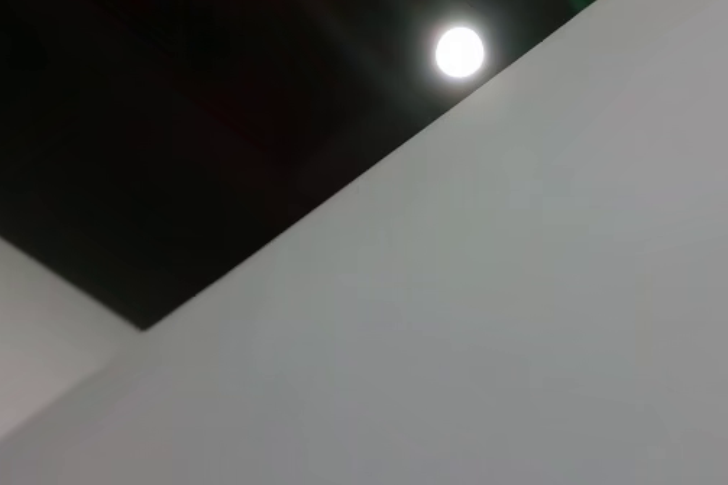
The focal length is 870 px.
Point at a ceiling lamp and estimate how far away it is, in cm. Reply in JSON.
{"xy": [459, 51], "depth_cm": 379.0}
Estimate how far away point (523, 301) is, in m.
0.826
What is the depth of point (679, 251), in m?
0.733
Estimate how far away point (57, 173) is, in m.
3.971
